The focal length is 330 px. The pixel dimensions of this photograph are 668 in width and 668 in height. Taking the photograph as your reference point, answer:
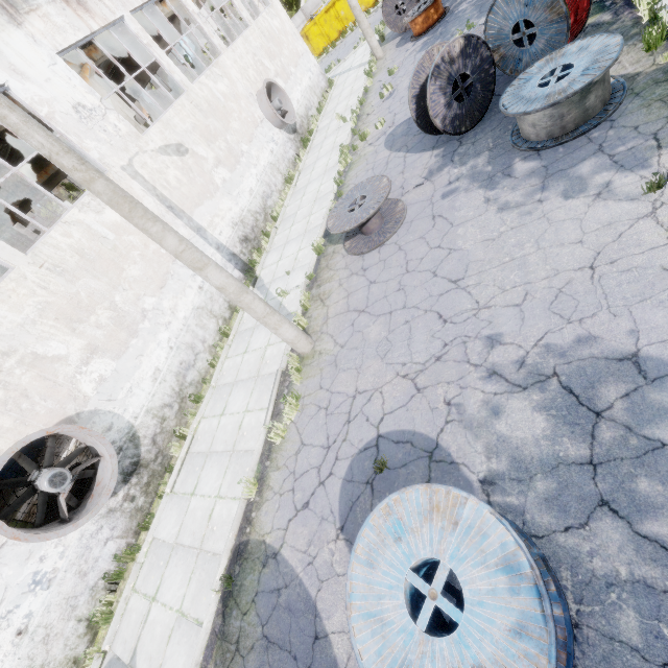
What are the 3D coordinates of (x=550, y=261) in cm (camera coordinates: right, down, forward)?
(358, -120, 553)

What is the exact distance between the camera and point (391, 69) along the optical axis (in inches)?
629

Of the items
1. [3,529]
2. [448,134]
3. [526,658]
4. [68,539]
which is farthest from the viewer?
[448,134]

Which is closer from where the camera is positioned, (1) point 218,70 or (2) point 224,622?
(2) point 224,622

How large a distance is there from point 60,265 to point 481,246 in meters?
9.96

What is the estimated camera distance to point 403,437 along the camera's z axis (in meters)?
5.43

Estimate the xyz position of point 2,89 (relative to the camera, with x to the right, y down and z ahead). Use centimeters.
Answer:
(-833, -615, 840)

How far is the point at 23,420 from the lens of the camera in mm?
7211

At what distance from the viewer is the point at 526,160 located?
7.19m

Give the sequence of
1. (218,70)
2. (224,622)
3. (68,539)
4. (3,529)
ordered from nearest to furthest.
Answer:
(224,622), (3,529), (68,539), (218,70)

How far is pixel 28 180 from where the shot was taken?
840 centimetres

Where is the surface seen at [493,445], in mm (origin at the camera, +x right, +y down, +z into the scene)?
(2169, 1515, 4551)

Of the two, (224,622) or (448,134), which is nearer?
(224,622)

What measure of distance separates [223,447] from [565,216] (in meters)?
8.66

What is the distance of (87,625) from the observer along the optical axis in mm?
7266

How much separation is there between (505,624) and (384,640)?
4.01 ft

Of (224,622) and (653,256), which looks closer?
(653,256)

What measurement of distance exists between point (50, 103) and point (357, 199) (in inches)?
343

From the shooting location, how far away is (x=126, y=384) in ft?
29.4

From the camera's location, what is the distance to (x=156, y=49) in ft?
40.2

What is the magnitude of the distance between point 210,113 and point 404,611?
54.9 ft

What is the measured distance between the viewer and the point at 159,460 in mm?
9164

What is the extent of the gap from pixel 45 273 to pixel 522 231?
10.7 m
